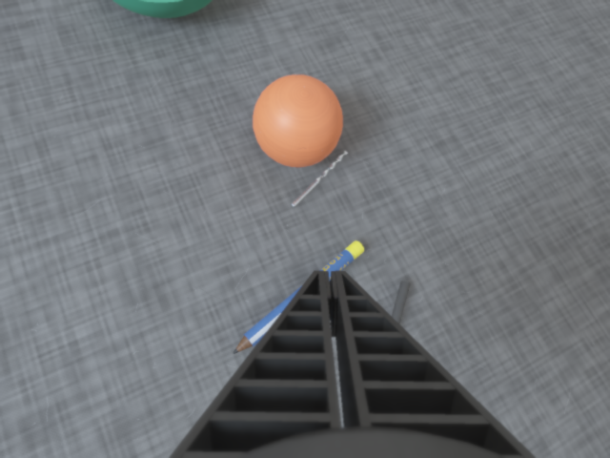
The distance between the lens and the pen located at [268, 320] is 0.247 m.
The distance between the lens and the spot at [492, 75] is 0.351 m.
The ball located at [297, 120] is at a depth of 0.246 m.
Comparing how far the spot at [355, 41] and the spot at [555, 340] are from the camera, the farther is the spot at [355, 41].
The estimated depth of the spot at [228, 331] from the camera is 0.250 m.
